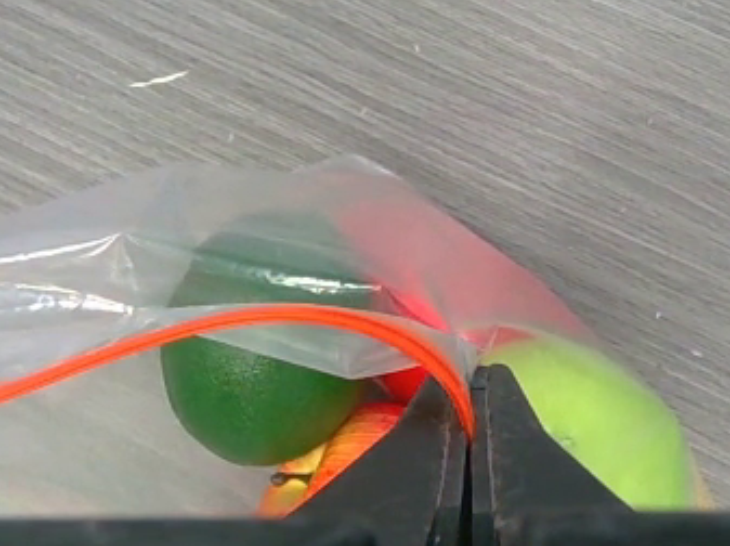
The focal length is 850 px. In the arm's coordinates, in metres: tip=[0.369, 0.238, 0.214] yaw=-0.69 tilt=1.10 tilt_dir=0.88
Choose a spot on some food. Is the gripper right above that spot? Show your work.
Food: at (256, 408)
Spot straight below the gripper: (480, 431)
Offset right in the picture ≈ -0.061 m
Offset up in the picture ≈ 0.002 m
Picture right, in the arm's axes = (cos(yaw), sin(yaw)) = (cos(-0.69), sin(-0.69)) = (0.771, -0.637)
Picture up, in the arm's axes = (-sin(yaw), cos(yaw)) = (0.637, 0.771)
Move = offset right × picture right + offset up × picture up = -0.061 × (0.771, -0.637) + 0.002 × (0.637, 0.771) = (-0.046, 0.040) m
Target = tip + move = (0.369, 0.238) + (-0.046, 0.040) = (0.323, 0.278) m
Length of the move = √((-0.046)² + 0.040²) = 0.061 m
Lined up (within 0.02 m)? 0.061 ≥ 0.02, so no
